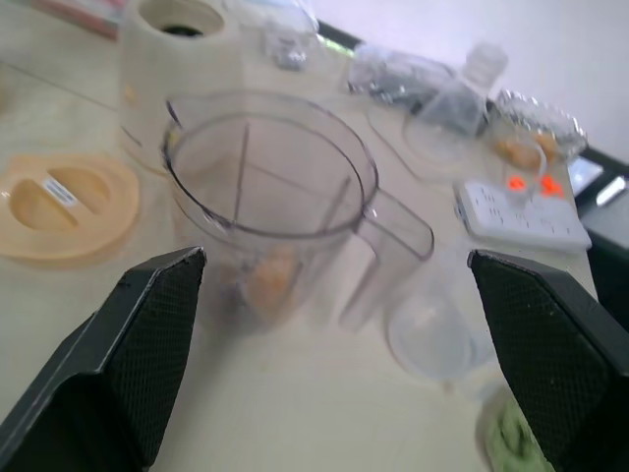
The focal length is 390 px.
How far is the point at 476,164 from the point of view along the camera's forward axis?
0.582 m

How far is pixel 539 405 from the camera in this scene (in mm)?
72

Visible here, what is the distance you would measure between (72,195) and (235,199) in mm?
158

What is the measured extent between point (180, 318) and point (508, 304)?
0.070 metres

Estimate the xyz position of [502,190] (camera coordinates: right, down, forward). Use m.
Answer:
(0.257, -0.060, 0.519)

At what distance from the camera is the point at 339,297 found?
0.384 metres

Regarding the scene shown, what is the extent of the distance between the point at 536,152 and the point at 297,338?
19.69 inches

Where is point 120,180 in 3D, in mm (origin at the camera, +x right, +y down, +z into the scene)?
(-190, -54, 382)

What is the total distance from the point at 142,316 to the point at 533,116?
0.722 m

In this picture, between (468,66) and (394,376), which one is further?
(468,66)

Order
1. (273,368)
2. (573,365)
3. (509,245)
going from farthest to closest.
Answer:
(509,245)
(273,368)
(573,365)

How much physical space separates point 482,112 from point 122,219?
49.1 centimetres

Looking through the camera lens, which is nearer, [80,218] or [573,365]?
[573,365]

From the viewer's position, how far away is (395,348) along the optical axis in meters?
0.367

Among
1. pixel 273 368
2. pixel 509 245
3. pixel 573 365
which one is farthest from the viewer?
pixel 509 245

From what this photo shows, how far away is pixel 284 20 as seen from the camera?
2.119 ft

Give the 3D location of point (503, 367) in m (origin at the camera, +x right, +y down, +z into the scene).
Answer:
(0.043, 0.030, 0.086)

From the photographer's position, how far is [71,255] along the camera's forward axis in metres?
0.321

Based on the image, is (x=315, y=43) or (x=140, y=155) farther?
(x=315, y=43)

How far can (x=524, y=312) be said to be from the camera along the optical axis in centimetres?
7.7

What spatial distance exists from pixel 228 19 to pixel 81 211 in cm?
23.7

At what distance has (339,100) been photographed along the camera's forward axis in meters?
0.609

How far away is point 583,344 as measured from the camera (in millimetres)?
60
